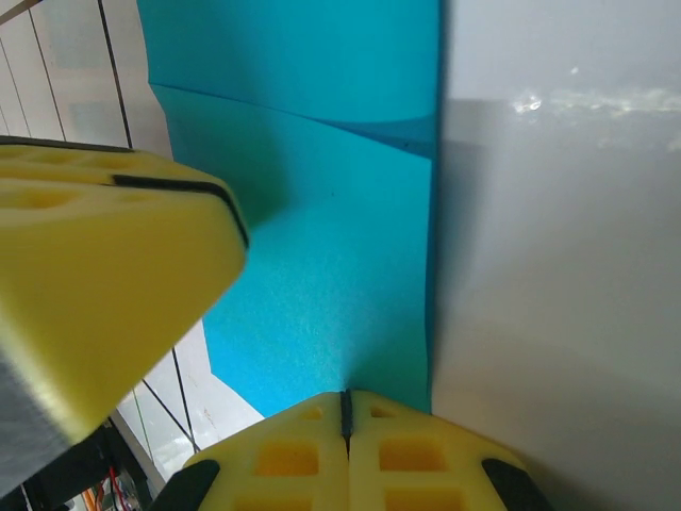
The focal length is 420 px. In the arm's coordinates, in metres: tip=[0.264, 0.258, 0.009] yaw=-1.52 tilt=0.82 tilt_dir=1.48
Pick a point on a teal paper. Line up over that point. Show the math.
Teal paper: at (322, 314)
Spot straight below the gripper: (357, 409)
Gap right in the image ~ -0.009 m
Gap up in the image ~ 0.021 m
Image right, in the arm's axes = (cos(yaw), sin(yaw)) = (cos(-1.52), sin(-1.52)) = (0.051, -0.999)
Image up, in the arm's axes = (-sin(yaw), cos(yaw)) = (0.999, 0.051)
Move = gap right * image right + gap up * image up = -0.009 * (0.051, -0.999) + 0.021 * (0.999, 0.051) = (0.021, 0.010) m
Target = tip + move = (0.264, 0.258) + (0.021, 0.010) = (0.285, 0.268) m
Distance to move = sqrt(0.021**2 + 0.010**2) = 0.023 m
Lined up to begin with (within 0.02 m)? 0.023 >= 0.02, so no
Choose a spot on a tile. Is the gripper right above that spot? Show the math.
Tile: at (218, 412)
Spot straight below the gripper: (357, 409)
Gap right in the image ~ -0.080 m
Gap up in the image ~ -0.050 m
Image right, in the arm's axes = (cos(yaw), sin(yaw)) = (cos(-1.52), sin(-1.52)) = (0.051, -0.999)
Image up, in the arm's axes = (-sin(yaw), cos(yaw)) = (0.999, 0.051)
Move = gap right * image right + gap up * image up = -0.080 * (0.051, -0.999) + (-0.050) * (0.999, 0.051) = (-0.054, 0.077) m
Target = tip + move = (0.264, 0.258) + (-0.054, 0.077) = (0.210, 0.335) m
Distance to move = sqrt((-0.054)**2 + 0.077**2) = 0.094 m
Lined up (within 0.02 m)? 0.094 >= 0.02, so no
